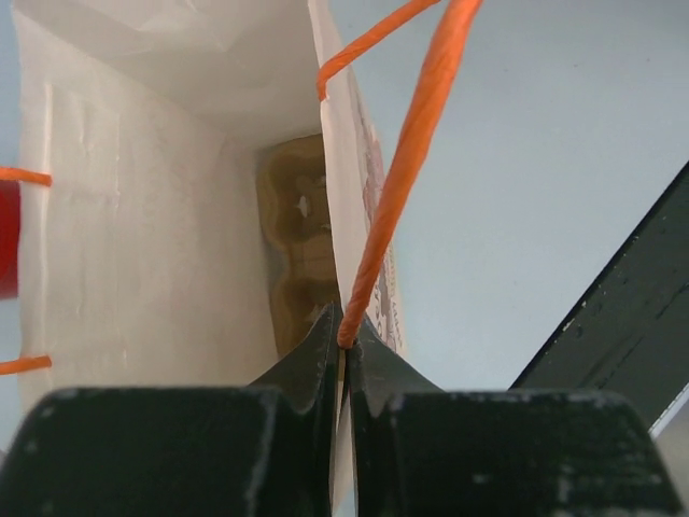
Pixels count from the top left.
closer to camera (the spot at x=656, y=355 vs the spot at x=43, y=81): spot at x=43, y=81
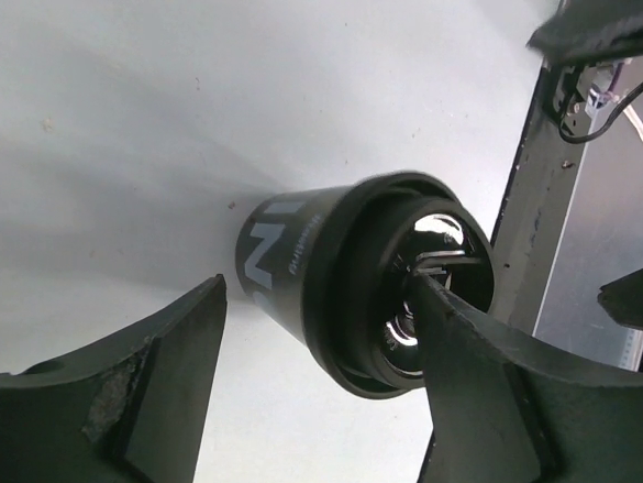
closer to camera (the spot at x=320, y=51 vs the spot at x=399, y=318): spot at x=399, y=318
